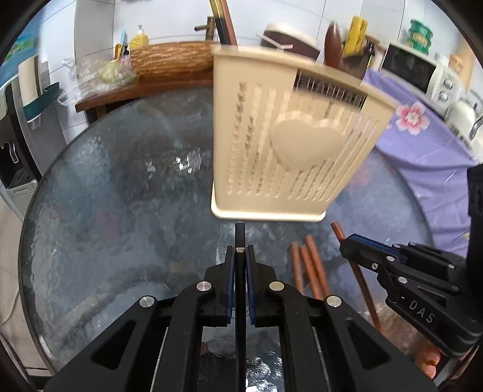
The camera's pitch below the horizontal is 48°.
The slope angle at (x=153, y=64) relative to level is 76°.
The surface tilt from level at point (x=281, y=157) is 83°.
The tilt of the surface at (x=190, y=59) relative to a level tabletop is 76°.
